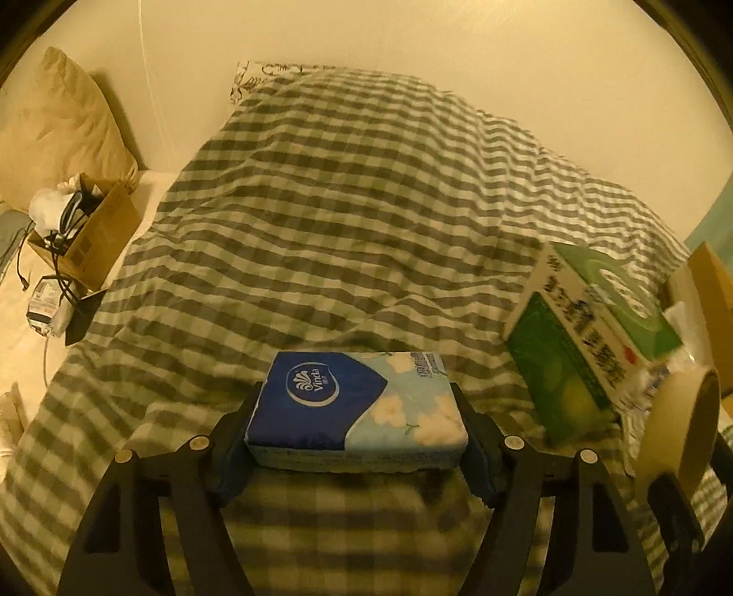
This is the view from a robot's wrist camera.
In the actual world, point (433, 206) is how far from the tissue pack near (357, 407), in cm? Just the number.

15.8

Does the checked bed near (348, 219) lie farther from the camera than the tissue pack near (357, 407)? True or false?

true

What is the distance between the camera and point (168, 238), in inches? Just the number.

6.1

